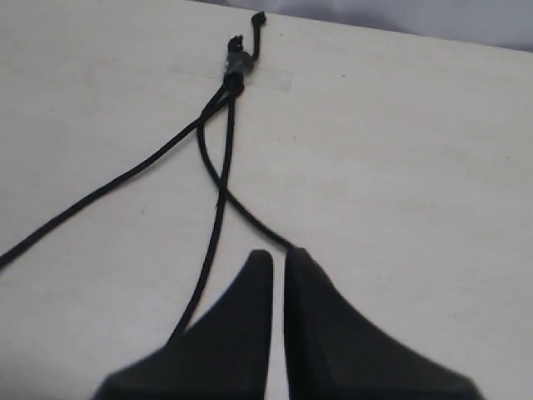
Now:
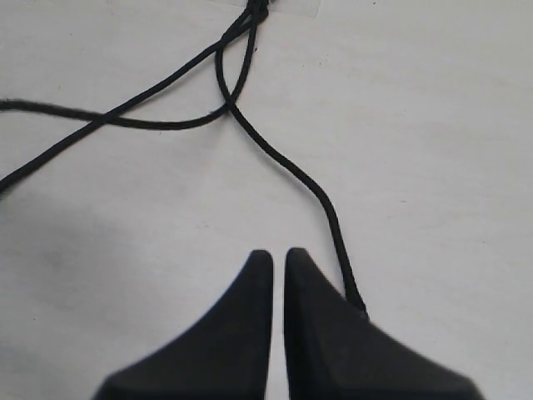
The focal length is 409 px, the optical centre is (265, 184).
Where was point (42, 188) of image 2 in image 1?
[29, 277]
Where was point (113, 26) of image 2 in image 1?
[97, 102]
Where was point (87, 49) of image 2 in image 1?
[71, 127]
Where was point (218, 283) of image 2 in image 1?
hidden
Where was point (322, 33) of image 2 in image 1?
[297, 107]
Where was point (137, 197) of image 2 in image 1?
[124, 282]
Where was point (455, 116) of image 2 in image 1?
[422, 189]
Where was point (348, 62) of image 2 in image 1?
[322, 136]
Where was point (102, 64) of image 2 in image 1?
[86, 143]
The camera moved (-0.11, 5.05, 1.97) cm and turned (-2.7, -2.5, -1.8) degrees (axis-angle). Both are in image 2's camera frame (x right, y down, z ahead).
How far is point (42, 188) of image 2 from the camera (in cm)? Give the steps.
In image 1: (29, 277)
Lens distortion: small
With the camera's turn undone = (29, 277) rotated by (2.7, 2.5, 1.8) degrees = (52, 248)
Parallax in y = 248 - 188 = 60 px
Pixels from centre = 248 - 184 = 64 px
Depth = (focal length · move down - pixels from centre · move ahead) / parallax = (409 · 5.05 - 64 · 1.97) / 60 = (2065.45 - 126.08) / 60 = 1939.37 / 60 = 32.3 cm
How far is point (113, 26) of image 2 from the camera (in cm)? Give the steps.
In image 1: (97, 102)
Lens distortion: small
With the camera's turn undone = (97, 102) rotated by (2.7, 2.5, 1.8) degrees = (119, 78)
Parallax in y = 78 - 26 = 52 px
Pixels from centre = 78 - 184 = -106 px
Depth = (focal length · move down - pixels from centre · move ahead) / parallax = (409 · 5.05 - (-106) · 1.97) / 52 = (2065.45 - (-208.82)) / 52 = 2274.27 / 52 = 43.7 cm
